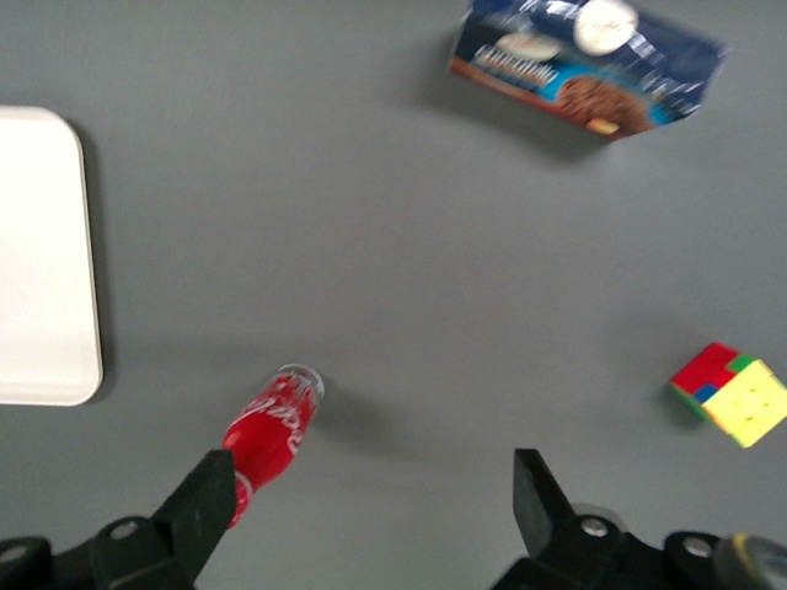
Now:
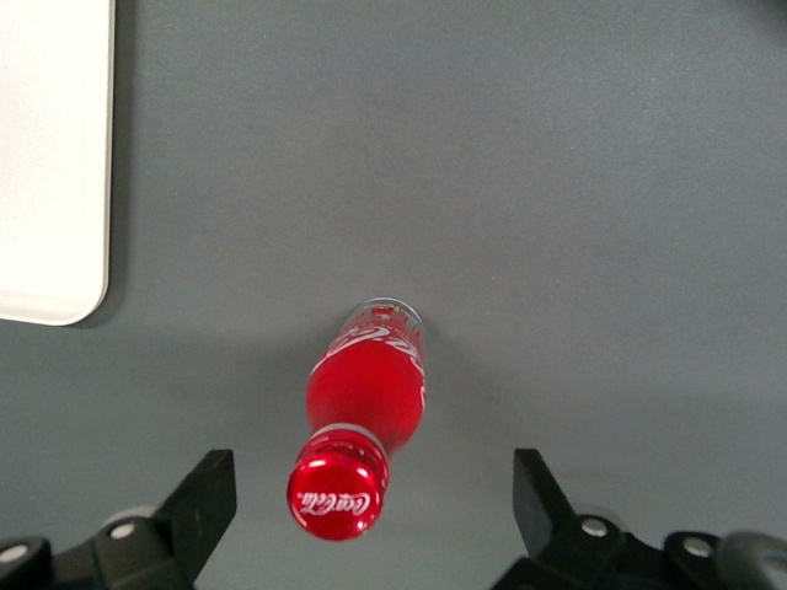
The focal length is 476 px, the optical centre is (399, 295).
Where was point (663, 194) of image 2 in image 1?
[473, 276]
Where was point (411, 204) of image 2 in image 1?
[300, 301]
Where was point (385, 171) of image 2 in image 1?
[279, 281]
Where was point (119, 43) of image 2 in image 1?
[90, 215]
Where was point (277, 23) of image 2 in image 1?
[192, 192]
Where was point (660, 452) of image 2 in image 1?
[502, 451]
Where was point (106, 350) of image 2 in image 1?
[106, 418]
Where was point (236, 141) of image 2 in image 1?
[176, 271]
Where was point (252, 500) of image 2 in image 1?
hidden
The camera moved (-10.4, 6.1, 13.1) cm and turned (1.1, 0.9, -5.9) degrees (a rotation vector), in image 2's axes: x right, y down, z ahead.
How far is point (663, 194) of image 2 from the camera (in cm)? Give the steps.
Match in image 1: (473, 276)
Lens distortion: small
With the camera's turn undone = (473, 276) rotated by (-1.1, -0.9, 5.9) degrees = (466, 292)
Disparity in x = 466 − 663 = -197 px
Pixels from centre = 466 − 399 = 67 px
Depth = (focal length × move right − pixels from centre × move ahead) / disparity = (476 × (-10.4) − 67 × 13.1) / (-197) = (-4950.4 − 877.7) / (-197) = -5828.1 / (-197) = 29.6 cm
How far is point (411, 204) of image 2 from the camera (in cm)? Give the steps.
Match in image 1: (300, 301)
Lens distortion: small
With the camera's turn undone = (300, 301) rotated by (-1.1, -0.9, 5.9) degrees = (292, 300)
Disparity in x = 292 − 411 = -119 px
Pixels from centre = 292 − 399 = -107 px
Depth = (focal length × move right − pixels from centre × move ahead) / disparity = (476 × (-10.4) − (-107) × 13.1) / (-119) = (-4950.4 − (-1401.7)) / (-119) = -3548.7 / (-119) = 29.8 cm
